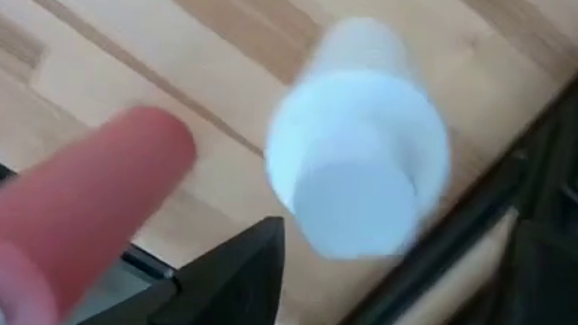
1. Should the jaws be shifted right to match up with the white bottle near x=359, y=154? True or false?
False.
